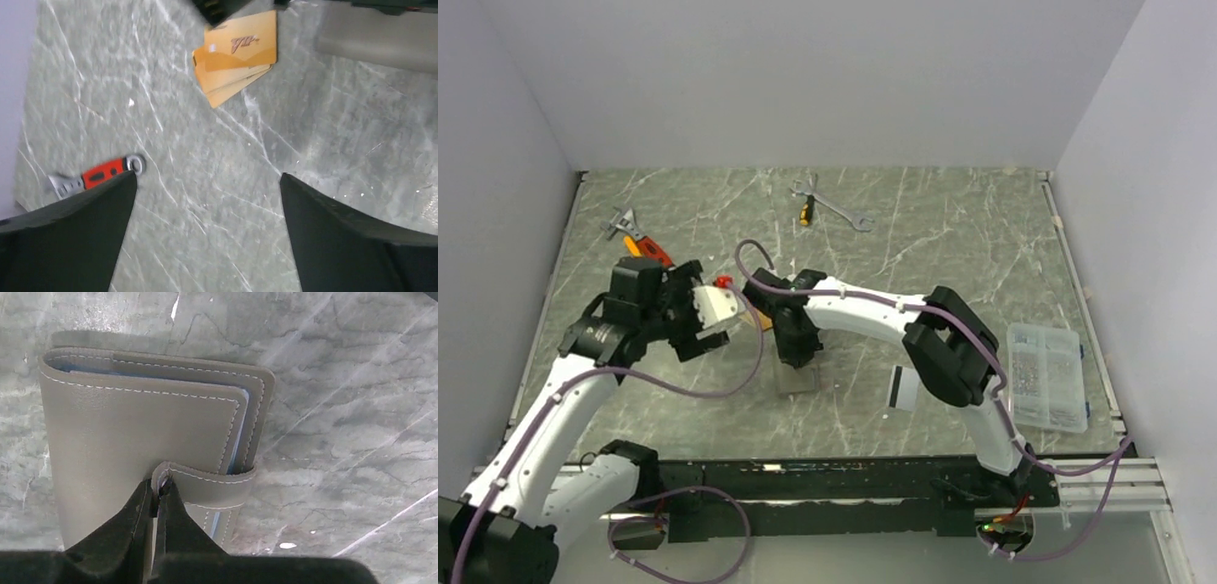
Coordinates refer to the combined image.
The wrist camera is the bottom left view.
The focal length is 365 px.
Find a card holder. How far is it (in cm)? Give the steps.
Location: (145, 428)
Endpoints: (48, 442), (258, 439)
Size in pixels = √((258 − 48)² + (442 − 439)²) = 210 px
Actual size ≈ 8.3 cm
Distance = focal length × actual size ÷ size in pixels = 365 × 8.3 ÷ 210 = 14.4 cm
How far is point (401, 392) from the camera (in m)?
0.13
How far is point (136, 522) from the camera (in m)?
0.10
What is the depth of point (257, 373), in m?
0.13
